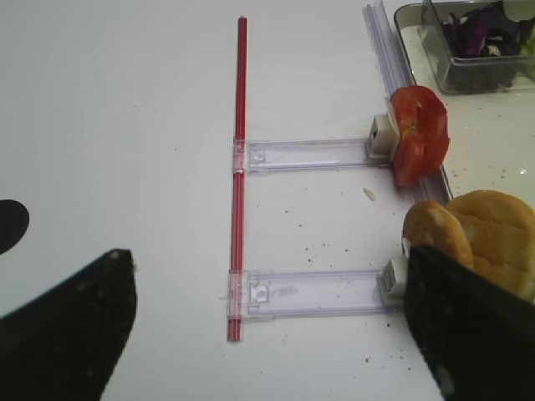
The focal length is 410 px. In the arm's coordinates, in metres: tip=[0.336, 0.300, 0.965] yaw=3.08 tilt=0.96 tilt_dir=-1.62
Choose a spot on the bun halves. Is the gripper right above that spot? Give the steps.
Bun halves: at (493, 235)
Going straight down, the gripper lands at: (270, 381)
Offset right in the image ≈ 0.145 m
Offset up in the image ≈ 0.074 m
Image right, in the arm's axes = (cos(yaw), sin(yaw)) = (cos(3.08), sin(3.08)) = (-0.998, 0.062)
Image up, in the arm's axes = (-sin(yaw), cos(yaw)) = (-0.062, -0.998)
Move = offset right × image right + offset up × image up = 0.145 × (-0.998, 0.062) + 0.074 × (-0.062, -0.998) = (-0.149, -0.065) m
Goal = tip + move = (0.336, 0.300) + (-0.149, -0.065) = (0.187, 0.235) m
Distance to move = √((-0.149)² + (-0.065)²) = 0.163 m
Lined up (within 0.02 m)? 0.163 ≥ 0.02, so no
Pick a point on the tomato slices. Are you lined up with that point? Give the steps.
Tomato slices: at (418, 134)
Going straight down, the gripper lands at: (270, 381)
Offset right in the image ≈ 0.126 m
Offset up in the image ≈ 0.180 m
Image right, in the arm's axes = (cos(yaw), sin(yaw)) = (cos(3.08), sin(3.08)) = (-0.998, 0.062)
Image up, in the arm's axes = (-sin(yaw), cos(yaw)) = (-0.062, -0.998)
Move = offset right × image right + offset up × image up = 0.126 × (-0.998, 0.062) + 0.180 × (-0.062, -0.998) = (-0.137, -0.172) m
Goal = tip + move = (0.336, 0.300) + (-0.137, -0.172) = (0.199, 0.128) m
Distance to move = √((-0.137)² + (-0.172)²) = 0.220 m
Lined up (within 0.02 m)? 0.220 ≥ 0.02, so no
